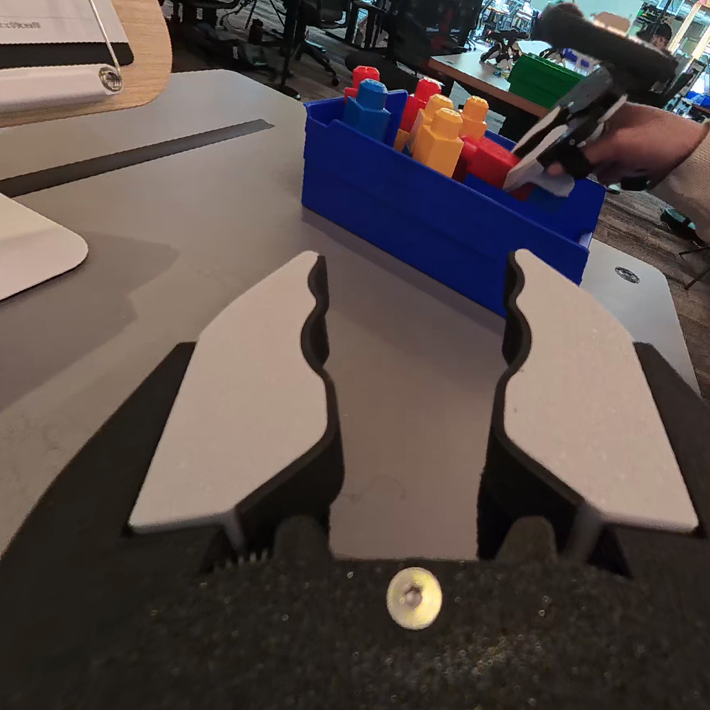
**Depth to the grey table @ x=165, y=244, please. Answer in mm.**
366 mm

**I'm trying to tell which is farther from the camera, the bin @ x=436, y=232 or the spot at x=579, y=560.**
the bin @ x=436, y=232

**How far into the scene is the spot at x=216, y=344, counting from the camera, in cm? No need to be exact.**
10 cm

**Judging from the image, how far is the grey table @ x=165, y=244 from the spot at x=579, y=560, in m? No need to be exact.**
0.37 m

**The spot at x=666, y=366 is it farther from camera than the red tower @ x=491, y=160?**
no

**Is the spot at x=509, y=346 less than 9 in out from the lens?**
yes

